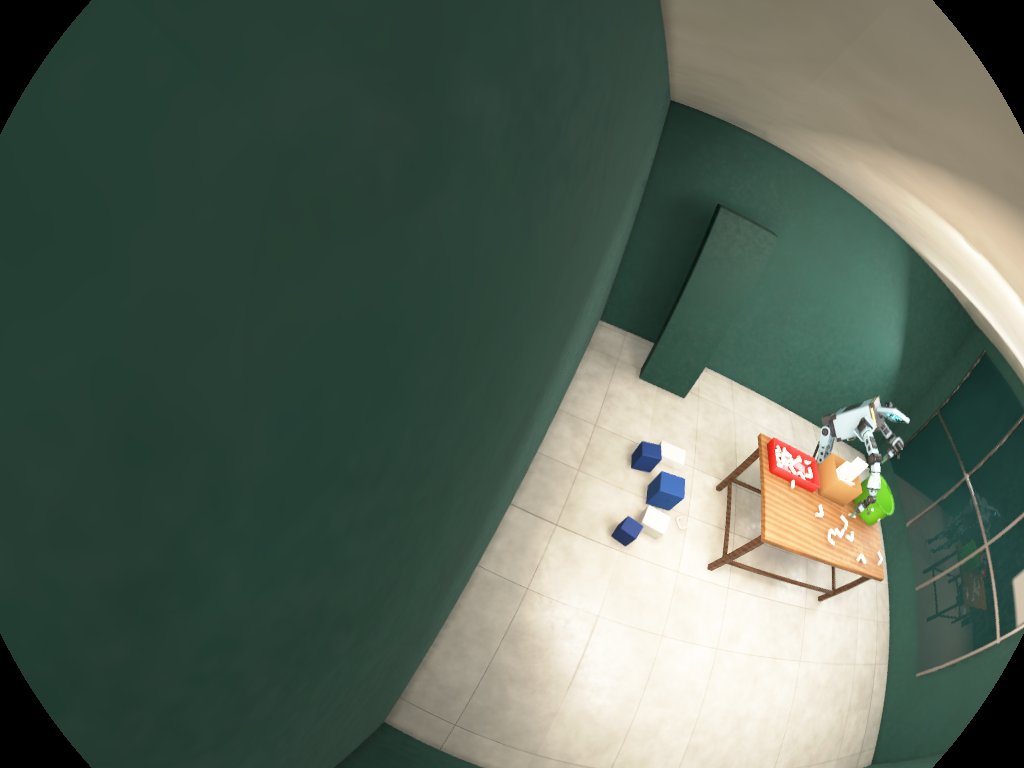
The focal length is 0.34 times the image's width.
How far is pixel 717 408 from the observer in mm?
3270

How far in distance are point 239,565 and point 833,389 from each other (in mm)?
5059

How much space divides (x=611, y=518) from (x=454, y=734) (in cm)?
181.3

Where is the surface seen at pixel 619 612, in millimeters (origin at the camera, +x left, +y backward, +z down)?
(-698, -1812, 1484)

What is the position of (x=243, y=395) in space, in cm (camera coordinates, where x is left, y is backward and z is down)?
(11.7, -11.8, 0.5)

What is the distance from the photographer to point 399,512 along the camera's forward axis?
1.165 ft

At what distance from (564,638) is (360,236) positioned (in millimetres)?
2262

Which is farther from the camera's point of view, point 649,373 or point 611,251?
point 649,373

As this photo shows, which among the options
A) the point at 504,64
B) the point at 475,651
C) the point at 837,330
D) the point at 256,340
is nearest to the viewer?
the point at 256,340

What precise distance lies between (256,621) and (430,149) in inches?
13.03

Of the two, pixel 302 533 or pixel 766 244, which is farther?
pixel 766 244

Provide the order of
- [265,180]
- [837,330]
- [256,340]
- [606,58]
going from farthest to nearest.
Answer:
[837,330], [606,58], [256,340], [265,180]

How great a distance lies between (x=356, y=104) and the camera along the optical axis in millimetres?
102

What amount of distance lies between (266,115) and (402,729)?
2339 millimetres

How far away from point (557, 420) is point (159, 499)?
284.6 cm

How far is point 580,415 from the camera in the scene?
2.94 m

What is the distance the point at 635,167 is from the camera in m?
1.26

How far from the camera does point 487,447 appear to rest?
0.68m

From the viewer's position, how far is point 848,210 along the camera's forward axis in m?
1.84

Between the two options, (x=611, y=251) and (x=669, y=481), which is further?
(x=669, y=481)

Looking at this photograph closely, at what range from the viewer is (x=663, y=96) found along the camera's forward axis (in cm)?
135.7

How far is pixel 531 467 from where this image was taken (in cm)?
251.7

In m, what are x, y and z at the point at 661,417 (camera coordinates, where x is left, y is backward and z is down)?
(-1.429, -3.060, 0.320)
